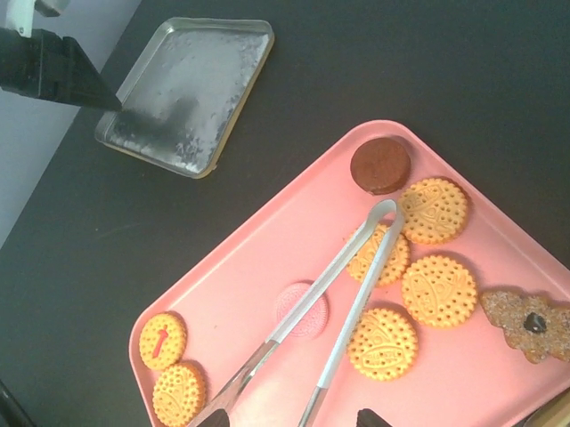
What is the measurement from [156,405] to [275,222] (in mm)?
178

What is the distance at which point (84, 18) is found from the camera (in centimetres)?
56.8

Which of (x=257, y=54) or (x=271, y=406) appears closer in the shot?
(x=271, y=406)

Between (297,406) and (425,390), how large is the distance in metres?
0.090

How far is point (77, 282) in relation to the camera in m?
0.420

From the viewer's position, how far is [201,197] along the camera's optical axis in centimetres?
38.0

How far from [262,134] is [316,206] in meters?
0.101

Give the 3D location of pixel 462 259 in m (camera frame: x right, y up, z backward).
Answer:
(0.119, -0.031, -0.258)

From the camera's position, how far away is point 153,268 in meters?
0.378

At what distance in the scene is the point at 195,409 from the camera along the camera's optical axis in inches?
11.60

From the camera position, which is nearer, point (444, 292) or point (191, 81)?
point (444, 292)

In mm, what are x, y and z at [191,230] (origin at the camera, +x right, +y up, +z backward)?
(-90, -17, -372)

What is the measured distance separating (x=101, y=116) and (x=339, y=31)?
1.071ft

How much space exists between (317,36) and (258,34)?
73mm

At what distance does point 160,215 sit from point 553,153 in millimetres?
342

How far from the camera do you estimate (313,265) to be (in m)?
0.304

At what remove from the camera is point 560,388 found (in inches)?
8.14

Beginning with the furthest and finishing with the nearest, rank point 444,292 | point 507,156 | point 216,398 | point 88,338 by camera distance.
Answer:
point 88,338 > point 216,398 > point 507,156 > point 444,292

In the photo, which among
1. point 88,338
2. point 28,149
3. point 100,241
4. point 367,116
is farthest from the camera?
point 28,149

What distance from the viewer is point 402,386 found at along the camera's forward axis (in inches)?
9.76

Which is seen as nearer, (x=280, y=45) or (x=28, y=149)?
(x=280, y=45)

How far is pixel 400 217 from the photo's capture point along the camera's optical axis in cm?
26.6

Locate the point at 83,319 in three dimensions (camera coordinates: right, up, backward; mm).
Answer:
(-209, -110, -398)
